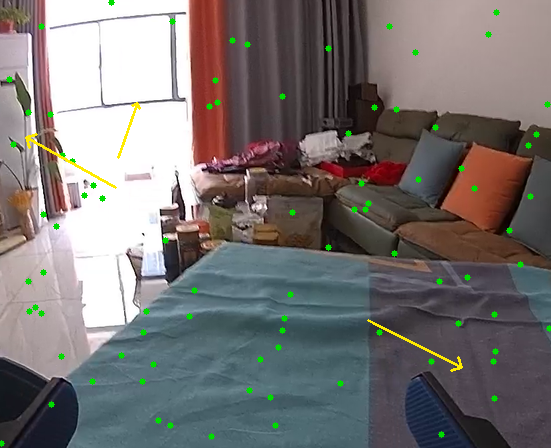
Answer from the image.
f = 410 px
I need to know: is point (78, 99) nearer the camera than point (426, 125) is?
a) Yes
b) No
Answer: b
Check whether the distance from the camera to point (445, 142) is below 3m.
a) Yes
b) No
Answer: a
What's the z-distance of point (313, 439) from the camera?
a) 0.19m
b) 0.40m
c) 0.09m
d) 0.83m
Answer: a
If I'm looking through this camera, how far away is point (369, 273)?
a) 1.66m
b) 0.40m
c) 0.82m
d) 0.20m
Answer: b
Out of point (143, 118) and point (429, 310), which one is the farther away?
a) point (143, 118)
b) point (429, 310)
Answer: a
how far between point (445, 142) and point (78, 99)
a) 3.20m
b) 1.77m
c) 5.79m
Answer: a
